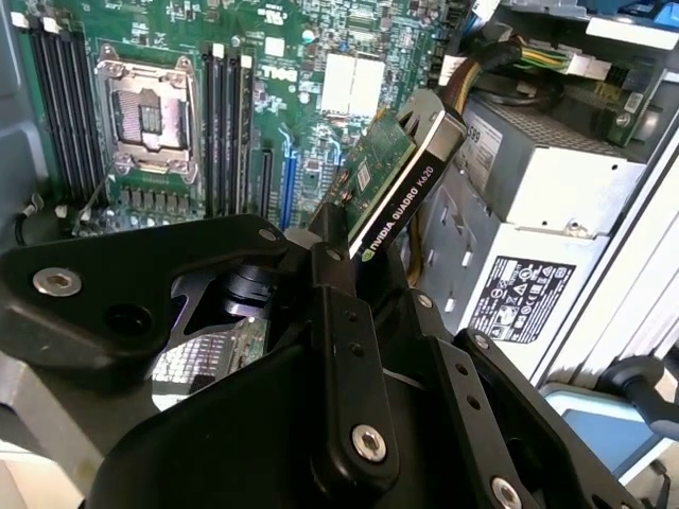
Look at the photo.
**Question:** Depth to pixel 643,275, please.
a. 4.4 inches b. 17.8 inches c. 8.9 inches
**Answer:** b

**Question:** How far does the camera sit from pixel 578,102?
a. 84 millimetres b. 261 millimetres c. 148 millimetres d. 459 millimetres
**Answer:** b

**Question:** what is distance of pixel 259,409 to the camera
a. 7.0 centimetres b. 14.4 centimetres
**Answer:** a

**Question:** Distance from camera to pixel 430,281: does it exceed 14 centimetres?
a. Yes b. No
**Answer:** a

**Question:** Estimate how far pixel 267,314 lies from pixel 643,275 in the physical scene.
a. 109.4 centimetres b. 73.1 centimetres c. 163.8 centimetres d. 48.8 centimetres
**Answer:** d

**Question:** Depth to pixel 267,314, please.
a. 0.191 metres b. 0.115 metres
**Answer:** b

